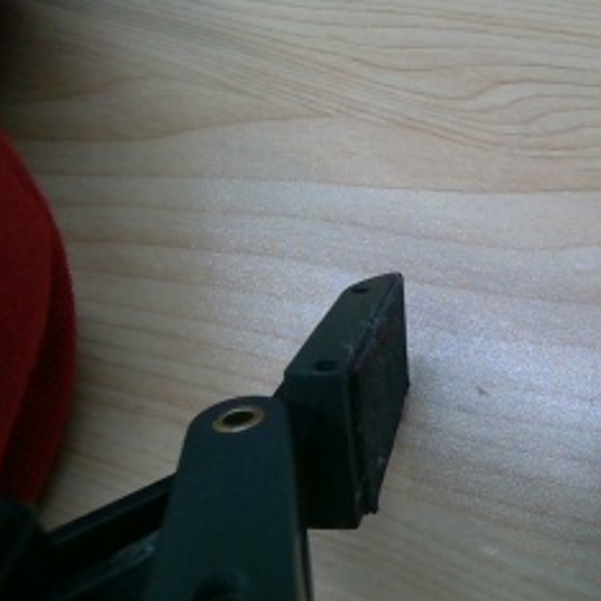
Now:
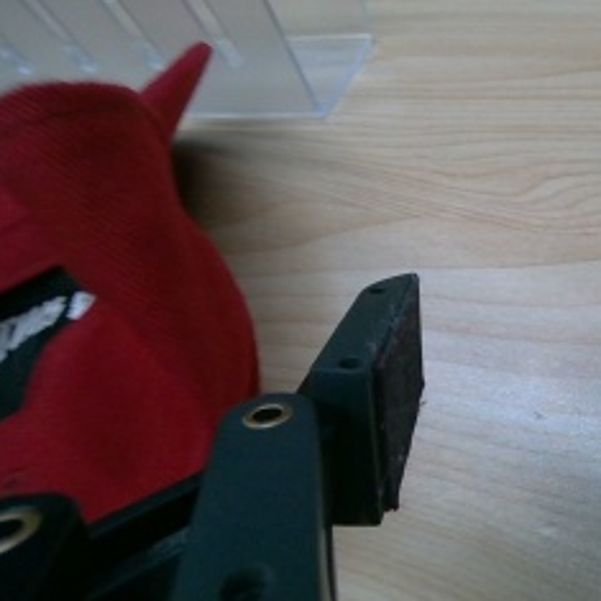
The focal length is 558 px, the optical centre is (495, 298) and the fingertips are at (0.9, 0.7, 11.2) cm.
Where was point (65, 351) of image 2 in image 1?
out of view
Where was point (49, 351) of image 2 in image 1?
out of view
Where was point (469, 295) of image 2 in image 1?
[393, 224]
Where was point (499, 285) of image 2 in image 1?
[434, 214]
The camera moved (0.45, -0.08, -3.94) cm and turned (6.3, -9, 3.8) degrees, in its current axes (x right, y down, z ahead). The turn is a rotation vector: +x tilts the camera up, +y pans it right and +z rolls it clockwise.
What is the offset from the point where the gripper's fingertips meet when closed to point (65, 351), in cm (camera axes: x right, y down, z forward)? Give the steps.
Same point in image 1: out of view, so can't triangulate
Estimated depth ≈ 16.7 cm
Right of the camera = (x - centre x) * depth / focal length = (65 - 495) * 16.7 / 558 = -12.9 cm
Down from the camera = (y - centre y) * depth / focal length = (351 - 298) * 16.7 / 558 = 1.6 cm
From the fingertips = (right, down, depth) - fingertips = (-12.9, 1.6, 16.7) - (0.9, 0.7, 11.2) = (-13.8, 0.9, 5.5) cm
Between the fingers? no
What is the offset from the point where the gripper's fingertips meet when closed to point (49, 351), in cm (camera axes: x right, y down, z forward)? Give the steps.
Same point in image 1: out of view, so can't triangulate
Estimated depth ≈ 17.0 cm
Right of the camera = (x - centre x) * depth / focal length = (49 - 495) * 17.0 / 558 = -13.6 cm
Down from the camera = (y - centre y) * depth / focal length = (351 - 298) * 17.0 / 558 = 1.6 cm
From the fingertips = (right, down, depth) - fingertips = (-13.6, 1.6, 17.0) - (0.9, 0.7, 11.2) = (-14.5, 0.9, 5.8) cm
Between the fingers? no
